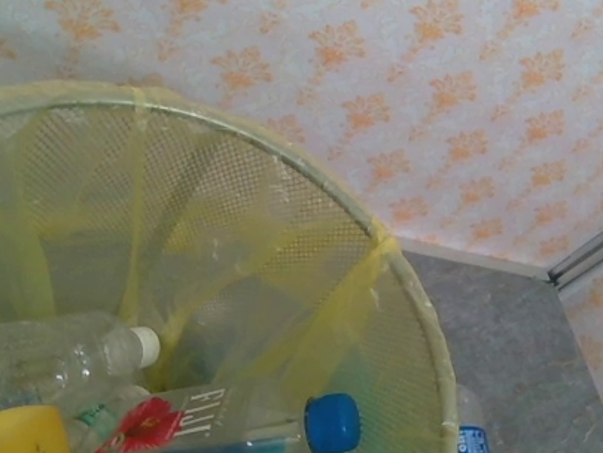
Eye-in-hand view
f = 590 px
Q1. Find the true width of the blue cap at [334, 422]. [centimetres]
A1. 2.9

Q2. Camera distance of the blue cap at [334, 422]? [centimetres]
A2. 30.7

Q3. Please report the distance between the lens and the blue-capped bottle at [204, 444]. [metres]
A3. 0.309

